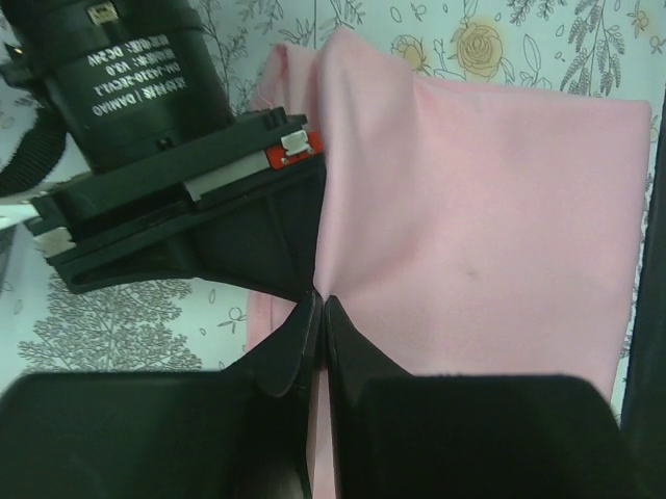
measured depth of the point at 551,28 (cm) = 22.3
the point at 113,361 distance to camera (cm) = 21.2
the point at 296,75 camera distance (cm) = 18.1
the point at 120,89 distance to camera (cm) = 12.3
distance camera to the point at 436,101 (cm) = 19.1
direct distance the point at 551,28–the point at 436,101 (cm) = 9.5
